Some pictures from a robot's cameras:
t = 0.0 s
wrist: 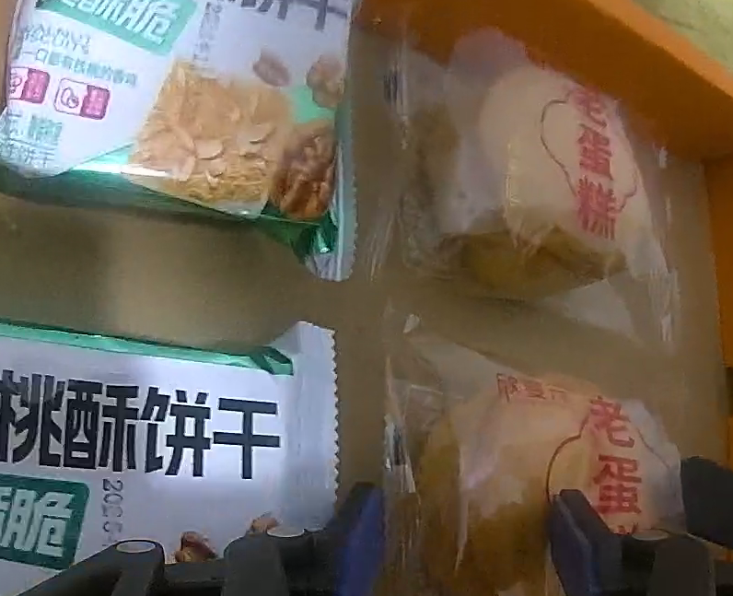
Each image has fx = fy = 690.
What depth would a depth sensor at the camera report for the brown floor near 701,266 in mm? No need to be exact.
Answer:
282 mm
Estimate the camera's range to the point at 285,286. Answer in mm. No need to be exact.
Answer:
183 mm
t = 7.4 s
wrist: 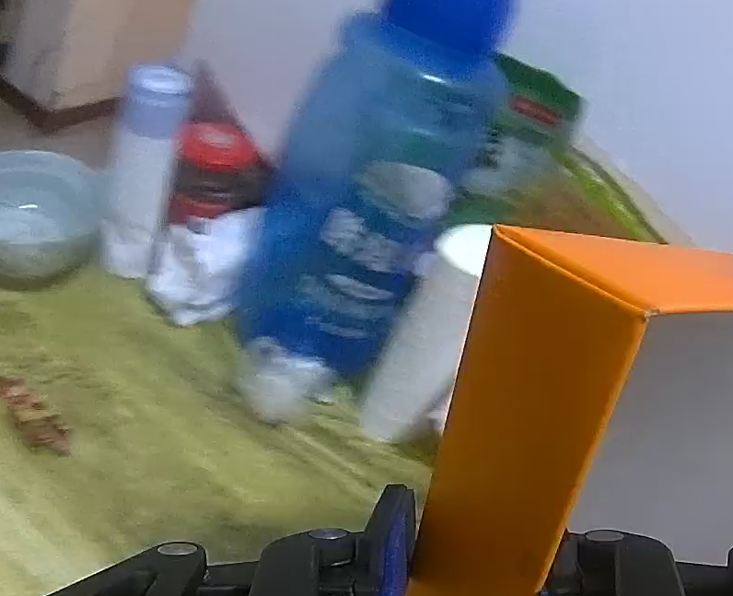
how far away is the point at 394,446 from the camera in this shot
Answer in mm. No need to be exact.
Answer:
484 mm
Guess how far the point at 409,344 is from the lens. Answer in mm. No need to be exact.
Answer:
441 mm
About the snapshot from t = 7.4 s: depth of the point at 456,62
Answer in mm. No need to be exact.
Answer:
378 mm
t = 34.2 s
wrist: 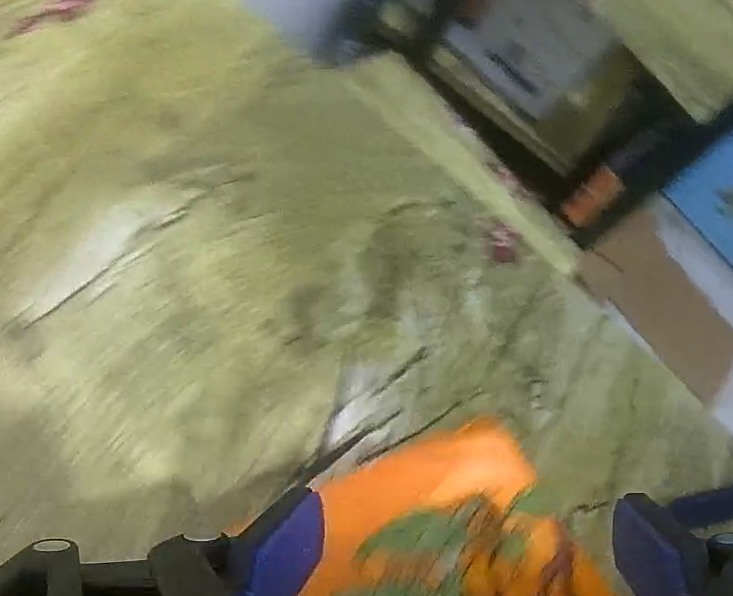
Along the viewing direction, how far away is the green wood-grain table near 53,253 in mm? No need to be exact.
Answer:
269 mm
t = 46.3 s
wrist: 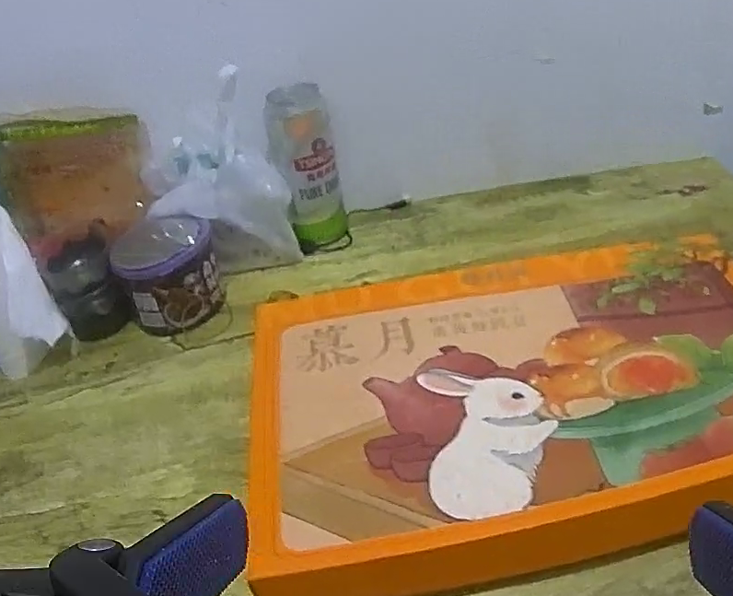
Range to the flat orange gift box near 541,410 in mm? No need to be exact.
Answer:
415 mm
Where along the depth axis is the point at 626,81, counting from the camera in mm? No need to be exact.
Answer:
718 mm
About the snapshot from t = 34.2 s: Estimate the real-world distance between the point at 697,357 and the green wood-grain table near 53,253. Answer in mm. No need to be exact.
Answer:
1365 mm
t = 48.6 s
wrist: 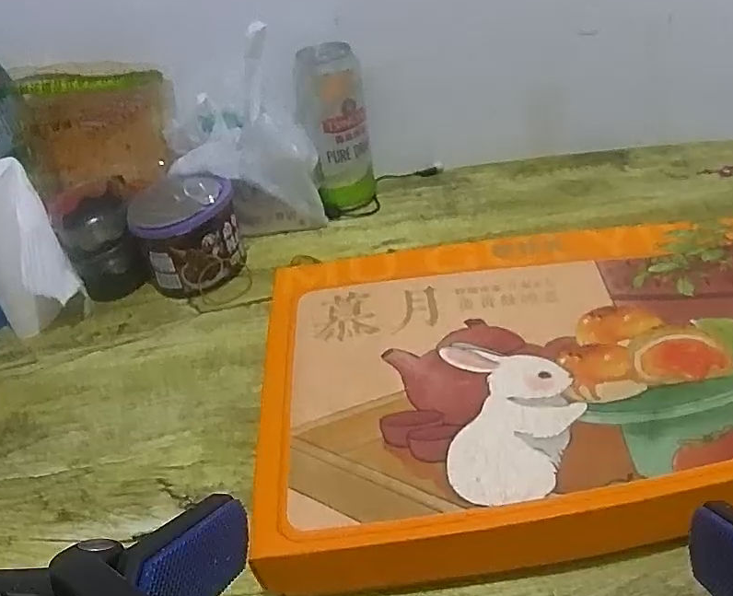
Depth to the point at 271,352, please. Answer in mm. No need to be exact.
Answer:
450 mm
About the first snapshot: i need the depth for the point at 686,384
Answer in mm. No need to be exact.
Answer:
260 mm
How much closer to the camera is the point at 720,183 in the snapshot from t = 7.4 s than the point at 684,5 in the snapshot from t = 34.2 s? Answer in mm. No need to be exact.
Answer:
127 mm
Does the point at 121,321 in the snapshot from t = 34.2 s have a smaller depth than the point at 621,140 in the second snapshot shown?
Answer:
Yep
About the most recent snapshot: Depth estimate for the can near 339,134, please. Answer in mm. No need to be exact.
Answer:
646 mm
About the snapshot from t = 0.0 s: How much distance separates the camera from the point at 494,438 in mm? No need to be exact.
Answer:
148 mm
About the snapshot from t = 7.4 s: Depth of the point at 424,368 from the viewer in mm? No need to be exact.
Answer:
438 mm
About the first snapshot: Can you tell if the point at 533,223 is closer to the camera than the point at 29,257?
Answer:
Nope
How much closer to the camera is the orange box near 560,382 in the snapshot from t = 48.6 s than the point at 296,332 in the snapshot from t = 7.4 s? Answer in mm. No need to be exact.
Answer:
73 mm
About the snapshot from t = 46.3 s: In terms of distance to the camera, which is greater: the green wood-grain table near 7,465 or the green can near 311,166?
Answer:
The green can
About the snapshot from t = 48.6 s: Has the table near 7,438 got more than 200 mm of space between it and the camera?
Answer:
Yep
